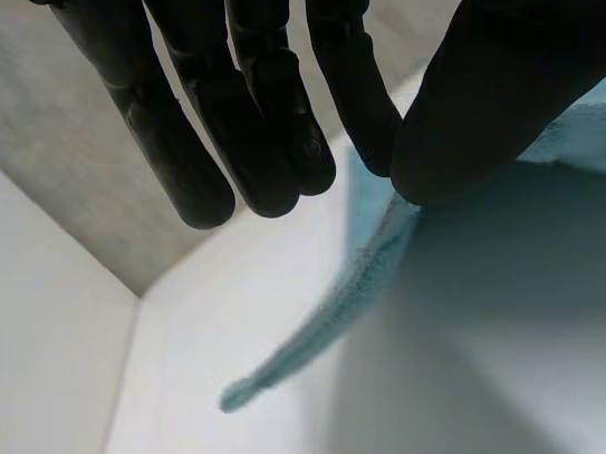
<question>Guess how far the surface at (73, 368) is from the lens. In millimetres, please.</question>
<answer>481 millimetres</answer>
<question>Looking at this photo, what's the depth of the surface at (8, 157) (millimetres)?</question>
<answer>628 millimetres</answer>
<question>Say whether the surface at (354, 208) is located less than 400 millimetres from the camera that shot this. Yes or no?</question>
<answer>No</answer>
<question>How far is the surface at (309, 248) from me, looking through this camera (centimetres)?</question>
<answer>53.3 centimetres</answer>
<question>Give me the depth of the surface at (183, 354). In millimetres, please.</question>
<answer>505 millimetres</answer>
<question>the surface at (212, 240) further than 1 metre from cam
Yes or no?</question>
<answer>No</answer>
